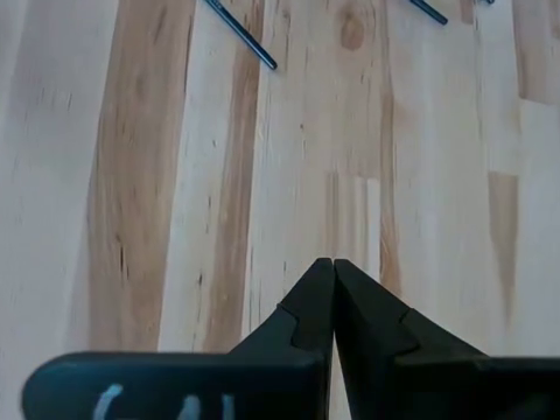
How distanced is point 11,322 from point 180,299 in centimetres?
7.8

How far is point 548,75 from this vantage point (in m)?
0.317

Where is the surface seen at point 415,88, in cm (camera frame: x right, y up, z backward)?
(10.1, 9.1, -27.6)

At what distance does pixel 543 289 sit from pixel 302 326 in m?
0.290

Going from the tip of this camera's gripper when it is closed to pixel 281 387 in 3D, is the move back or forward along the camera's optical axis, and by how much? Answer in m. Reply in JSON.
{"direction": "back", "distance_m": 0.074}

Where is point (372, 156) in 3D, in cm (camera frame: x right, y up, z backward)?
(6.4, 3.6, -25.6)

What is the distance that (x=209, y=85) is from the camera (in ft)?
0.770

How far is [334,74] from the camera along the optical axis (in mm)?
260

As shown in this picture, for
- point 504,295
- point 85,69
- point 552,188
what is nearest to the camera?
point 85,69

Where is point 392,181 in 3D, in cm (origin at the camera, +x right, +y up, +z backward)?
(7.8, 2.0, -25.7)

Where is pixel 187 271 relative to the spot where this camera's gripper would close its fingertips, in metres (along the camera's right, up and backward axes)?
(-0.068, -0.014, -0.103)

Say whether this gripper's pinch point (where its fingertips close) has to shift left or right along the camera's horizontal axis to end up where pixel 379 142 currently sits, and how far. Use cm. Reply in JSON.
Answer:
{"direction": "right", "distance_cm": 5.2}

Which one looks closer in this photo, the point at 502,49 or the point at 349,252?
the point at 349,252

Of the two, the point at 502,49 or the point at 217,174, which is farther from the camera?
the point at 502,49

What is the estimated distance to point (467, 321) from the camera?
0.827ft

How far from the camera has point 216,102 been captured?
9.20 inches

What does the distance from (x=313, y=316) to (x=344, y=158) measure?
0.192 metres

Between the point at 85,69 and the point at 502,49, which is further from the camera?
the point at 502,49

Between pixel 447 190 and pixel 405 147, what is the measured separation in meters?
0.045

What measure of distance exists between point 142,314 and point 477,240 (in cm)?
22.8

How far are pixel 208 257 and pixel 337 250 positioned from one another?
79 millimetres

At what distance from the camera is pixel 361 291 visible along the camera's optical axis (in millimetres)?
82

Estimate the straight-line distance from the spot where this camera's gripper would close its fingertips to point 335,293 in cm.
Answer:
2.5

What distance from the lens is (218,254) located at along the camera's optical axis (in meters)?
0.218

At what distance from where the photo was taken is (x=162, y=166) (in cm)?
21.9

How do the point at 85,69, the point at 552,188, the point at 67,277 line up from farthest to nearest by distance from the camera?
the point at 552,188, the point at 85,69, the point at 67,277

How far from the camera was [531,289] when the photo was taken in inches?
10.68
